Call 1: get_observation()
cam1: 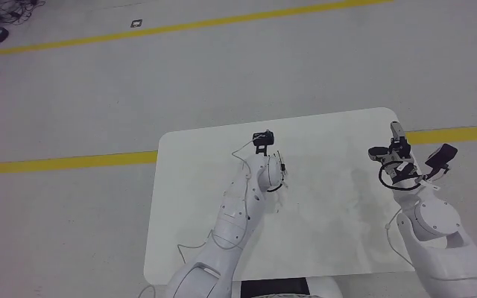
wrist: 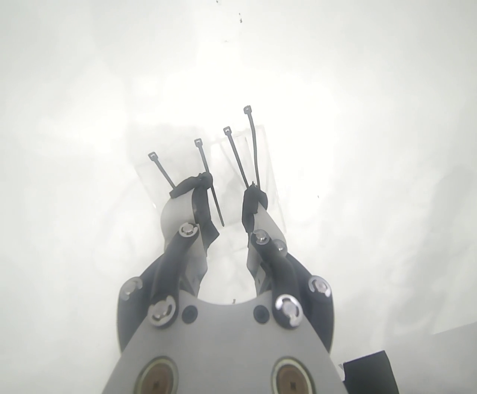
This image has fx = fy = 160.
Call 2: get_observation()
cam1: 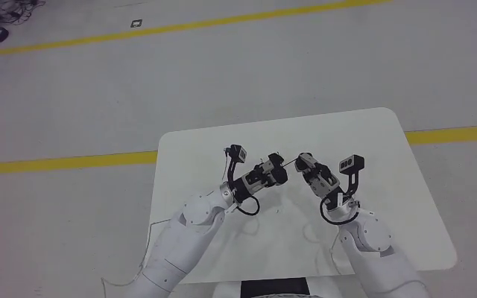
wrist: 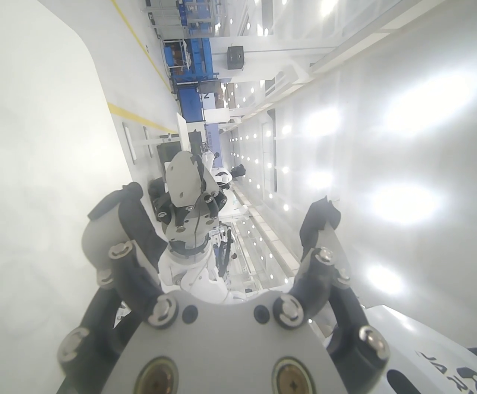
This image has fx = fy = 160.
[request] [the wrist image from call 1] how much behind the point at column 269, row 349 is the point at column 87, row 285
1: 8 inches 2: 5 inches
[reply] 2
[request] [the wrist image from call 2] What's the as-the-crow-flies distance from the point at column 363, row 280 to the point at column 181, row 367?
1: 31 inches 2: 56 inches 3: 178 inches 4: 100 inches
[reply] 3
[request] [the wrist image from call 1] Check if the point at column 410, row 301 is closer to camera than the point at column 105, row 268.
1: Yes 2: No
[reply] 2
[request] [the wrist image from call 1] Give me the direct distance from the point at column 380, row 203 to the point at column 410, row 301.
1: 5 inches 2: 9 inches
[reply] 2
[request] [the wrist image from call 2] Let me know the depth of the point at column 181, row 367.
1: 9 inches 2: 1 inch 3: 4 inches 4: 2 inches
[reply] 4
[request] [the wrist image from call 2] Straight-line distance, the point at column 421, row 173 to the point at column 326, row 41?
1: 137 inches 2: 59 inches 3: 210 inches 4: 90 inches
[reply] 1
